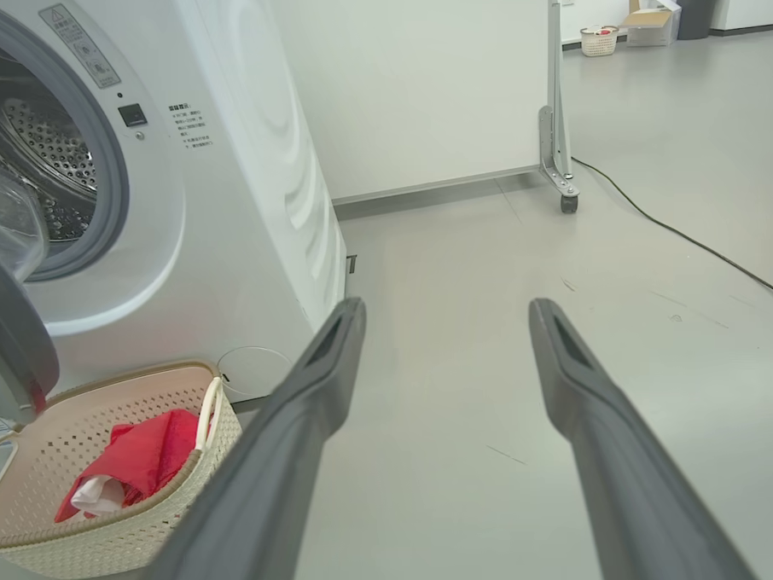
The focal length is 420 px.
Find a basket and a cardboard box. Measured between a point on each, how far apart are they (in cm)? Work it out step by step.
Basket: pixel (99, 410), depth ≈ 57.8 cm
Cardboard box: pixel (648, 24), depth ≈ 280.5 cm
Difference across the image ≈ 288.6 cm
Depth difference = 280.5 - 57.8 = 222.7 cm
Straight-line distance = sqrt(difference across the image^2 + depth difference^2) = sqrt(288.6^2 + 222.7^2) = 364.5 cm
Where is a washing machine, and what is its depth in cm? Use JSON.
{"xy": [87, 79], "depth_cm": 39.9}
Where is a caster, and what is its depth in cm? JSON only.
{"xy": [569, 201], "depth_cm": 100.9}
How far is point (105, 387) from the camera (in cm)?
56.7
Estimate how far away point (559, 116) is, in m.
1.09
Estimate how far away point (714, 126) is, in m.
1.34
